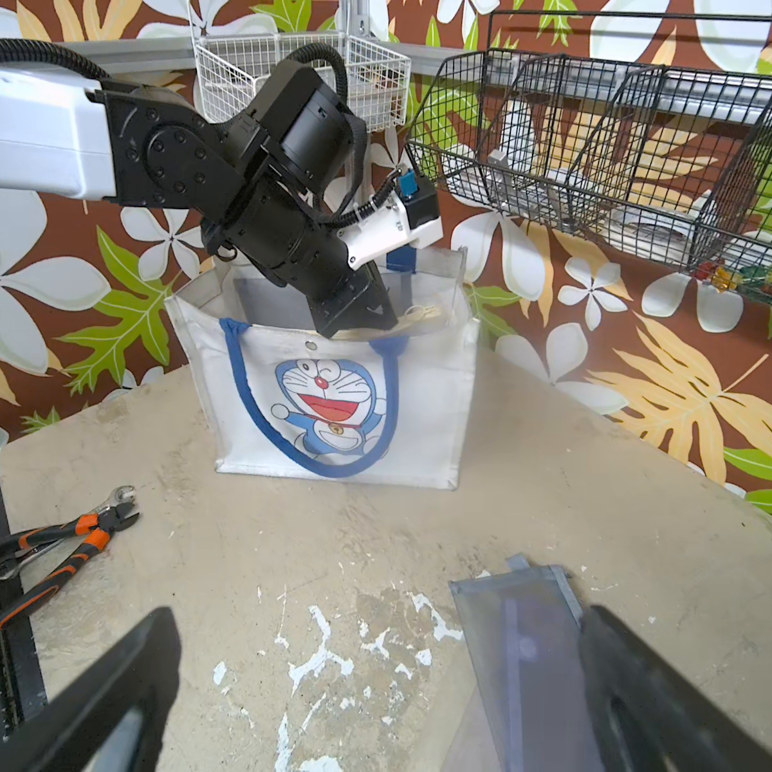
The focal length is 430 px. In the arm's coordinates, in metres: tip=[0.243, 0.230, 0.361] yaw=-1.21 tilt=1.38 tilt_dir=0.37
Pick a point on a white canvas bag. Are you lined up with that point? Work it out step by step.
White canvas bag: at (336, 407)
Going straight down, the gripper lands: below the picture
Offset right in the picture ~ -0.050 m
Offset up in the picture ~ 0.328 m
Picture right, in the arm's axes = (cos(yaw), sin(yaw)) = (cos(-1.21), sin(-1.21)) = (0.353, -0.936)
Picture up, in the arm's axes = (-sin(yaw), cos(yaw)) = (0.936, 0.353)
Move = offset right * picture right + offset up * picture up = -0.050 * (0.353, -0.936) + 0.328 * (0.936, 0.353) = (0.289, 0.163) m
Target = tip + move = (0.243, 0.230) + (0.289, 0.163) = (0.532, 0.393) m
Distance to move = sqrt(0.289**2 + 0.163**2) = 0.332 m
Lined up (within 0.02 m)? 0.332 >= 0.02, so no
